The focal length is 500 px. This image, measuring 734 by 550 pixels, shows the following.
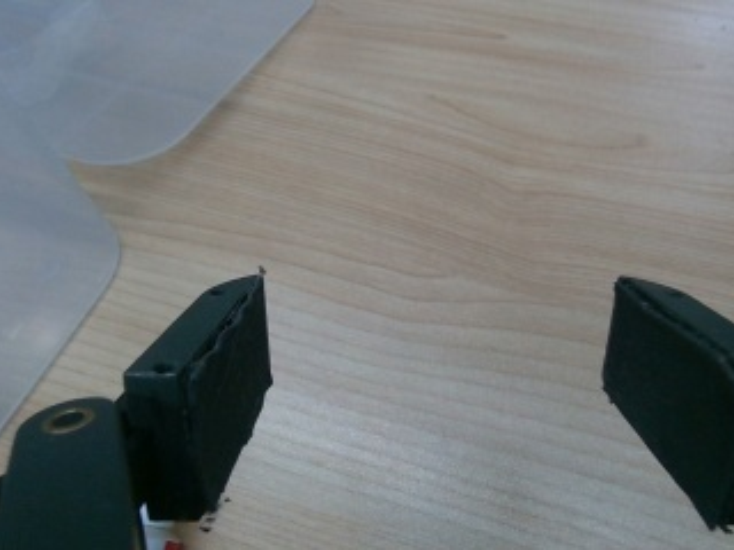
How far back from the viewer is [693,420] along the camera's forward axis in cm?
7.3

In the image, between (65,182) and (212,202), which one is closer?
(65,182)

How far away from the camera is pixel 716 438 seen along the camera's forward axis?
0.225 ft

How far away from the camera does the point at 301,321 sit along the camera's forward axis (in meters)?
0.179

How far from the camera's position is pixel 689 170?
0.669 ft

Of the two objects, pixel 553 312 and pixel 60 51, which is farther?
pixel 60 51

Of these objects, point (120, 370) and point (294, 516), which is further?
point (120, 370)

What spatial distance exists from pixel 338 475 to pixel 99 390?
8.6 cm

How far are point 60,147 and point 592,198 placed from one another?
237 millimetres

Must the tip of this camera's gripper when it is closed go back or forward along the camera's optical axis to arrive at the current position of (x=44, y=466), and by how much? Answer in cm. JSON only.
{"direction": "back", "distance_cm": 5.4}

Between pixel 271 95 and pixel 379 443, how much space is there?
7.01 inches

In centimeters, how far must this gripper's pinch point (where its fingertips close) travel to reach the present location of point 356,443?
6.5

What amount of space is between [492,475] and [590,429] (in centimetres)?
3.5

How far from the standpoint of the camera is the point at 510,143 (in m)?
0.220

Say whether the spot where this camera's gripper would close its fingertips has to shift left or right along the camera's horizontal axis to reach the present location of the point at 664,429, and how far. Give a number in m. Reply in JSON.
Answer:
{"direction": "right", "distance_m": 0.035}

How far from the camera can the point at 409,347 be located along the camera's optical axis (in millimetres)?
171

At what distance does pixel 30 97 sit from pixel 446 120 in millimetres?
207

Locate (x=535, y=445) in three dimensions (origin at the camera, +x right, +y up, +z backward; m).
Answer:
(0.052, -0.052, -0.150)

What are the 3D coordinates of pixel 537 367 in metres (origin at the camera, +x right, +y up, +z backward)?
(0.057, -0.031, -0.163)

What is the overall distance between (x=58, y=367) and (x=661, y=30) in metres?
0.321

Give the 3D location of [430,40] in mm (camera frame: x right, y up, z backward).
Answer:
(34, 127, -266)

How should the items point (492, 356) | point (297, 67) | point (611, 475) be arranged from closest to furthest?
point (611, 475)
point (492, 356)
point (297, 67)

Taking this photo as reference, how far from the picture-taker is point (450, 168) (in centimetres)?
21.4

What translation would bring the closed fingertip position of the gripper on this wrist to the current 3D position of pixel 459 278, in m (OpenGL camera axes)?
(0.020, 0.005, -0.072)

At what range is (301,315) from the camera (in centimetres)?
18.1

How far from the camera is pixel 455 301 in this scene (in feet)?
0.587

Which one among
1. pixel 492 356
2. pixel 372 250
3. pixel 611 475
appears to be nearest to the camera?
pixel 611 475
